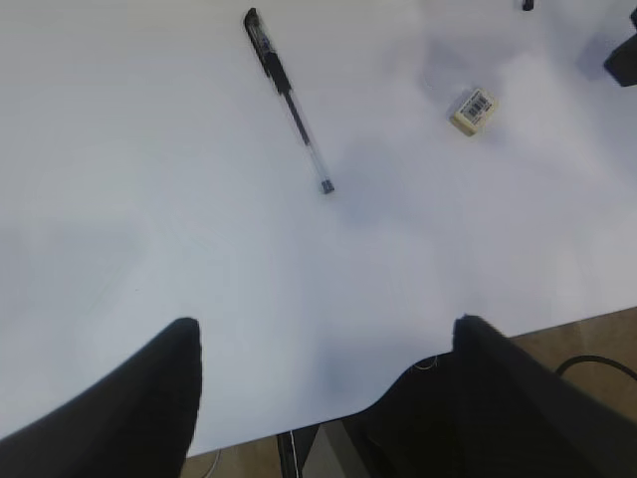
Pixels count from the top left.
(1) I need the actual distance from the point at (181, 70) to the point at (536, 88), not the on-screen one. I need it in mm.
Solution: About 278mm.
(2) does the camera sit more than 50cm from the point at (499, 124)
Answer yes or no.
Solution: No.
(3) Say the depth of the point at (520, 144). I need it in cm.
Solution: About 38.7cm.
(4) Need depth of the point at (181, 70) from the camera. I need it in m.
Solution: About 0.363m.
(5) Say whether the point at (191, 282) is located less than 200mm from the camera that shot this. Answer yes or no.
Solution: No.
